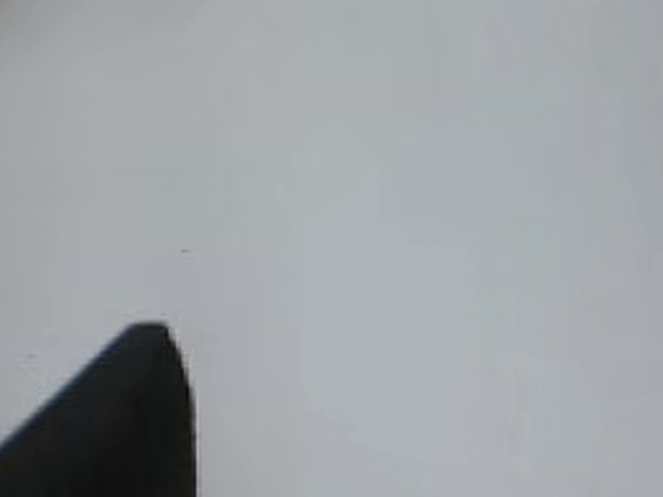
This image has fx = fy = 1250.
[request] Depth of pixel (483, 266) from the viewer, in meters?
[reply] 0.371 m
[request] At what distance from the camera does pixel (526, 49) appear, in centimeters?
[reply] 41.0 cm
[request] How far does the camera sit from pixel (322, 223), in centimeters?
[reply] 38.8 cm
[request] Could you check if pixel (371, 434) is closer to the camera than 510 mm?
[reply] yes
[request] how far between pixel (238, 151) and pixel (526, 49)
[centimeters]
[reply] 10.1 cm
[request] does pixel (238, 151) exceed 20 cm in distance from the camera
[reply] yes
